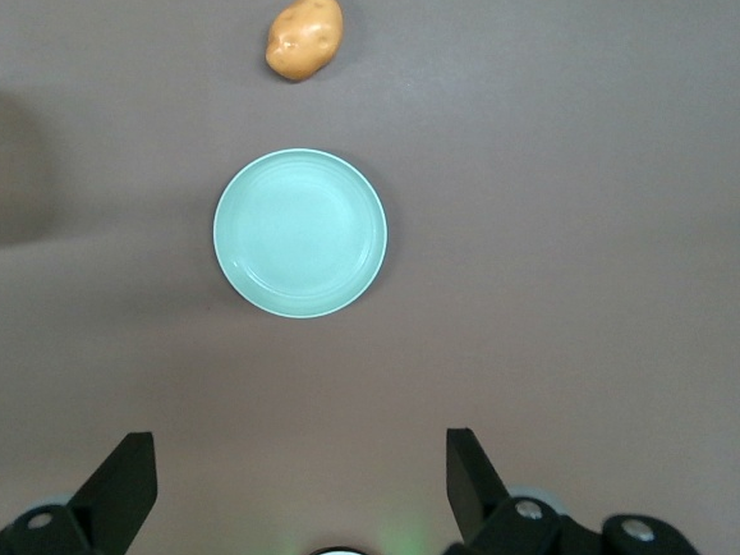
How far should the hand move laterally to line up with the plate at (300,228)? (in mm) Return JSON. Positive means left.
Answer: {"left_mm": 34}
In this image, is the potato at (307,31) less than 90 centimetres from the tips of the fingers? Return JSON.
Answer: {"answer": true}
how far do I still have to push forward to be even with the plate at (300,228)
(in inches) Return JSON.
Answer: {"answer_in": 16.9}
